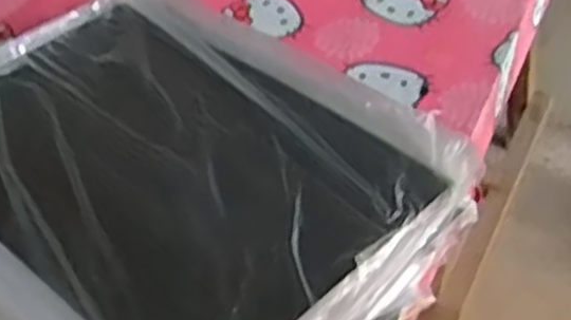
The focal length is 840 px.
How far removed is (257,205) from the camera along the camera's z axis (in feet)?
1.897

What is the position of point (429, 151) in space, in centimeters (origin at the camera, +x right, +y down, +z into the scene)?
(10.2, -0.5, 60.4)

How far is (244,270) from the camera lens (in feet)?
1.766

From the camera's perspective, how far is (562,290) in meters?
1.772

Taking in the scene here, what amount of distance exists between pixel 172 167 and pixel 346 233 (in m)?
0.138

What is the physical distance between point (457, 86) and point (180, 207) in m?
0.308

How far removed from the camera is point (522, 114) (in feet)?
6.077

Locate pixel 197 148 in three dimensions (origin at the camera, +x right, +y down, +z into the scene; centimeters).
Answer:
(-6.5, -0.8, 61.7)

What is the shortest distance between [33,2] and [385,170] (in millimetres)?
500

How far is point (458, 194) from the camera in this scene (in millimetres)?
596

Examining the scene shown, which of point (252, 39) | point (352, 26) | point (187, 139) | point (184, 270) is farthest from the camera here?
point (352, 26)

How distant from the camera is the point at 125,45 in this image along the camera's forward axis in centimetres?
73.7

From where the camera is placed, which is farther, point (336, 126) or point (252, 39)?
point (252, 39)

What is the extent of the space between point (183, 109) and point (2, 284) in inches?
7.82

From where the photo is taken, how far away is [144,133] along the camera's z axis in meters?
0.641

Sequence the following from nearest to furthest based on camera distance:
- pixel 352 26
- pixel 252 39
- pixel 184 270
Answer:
pixel 184 270 < pixel 252 39 < pixel 352 26

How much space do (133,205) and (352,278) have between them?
161 mm

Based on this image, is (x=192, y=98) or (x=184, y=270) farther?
(x=192, y=98)

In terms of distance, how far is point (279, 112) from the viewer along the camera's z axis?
2.138ft

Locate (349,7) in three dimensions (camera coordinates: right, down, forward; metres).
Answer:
(0.064, -0.152, 0.867)

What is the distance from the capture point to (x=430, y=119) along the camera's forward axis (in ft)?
1.967

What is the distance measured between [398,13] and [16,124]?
0.403m

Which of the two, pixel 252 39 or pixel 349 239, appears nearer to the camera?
pixel 349 239
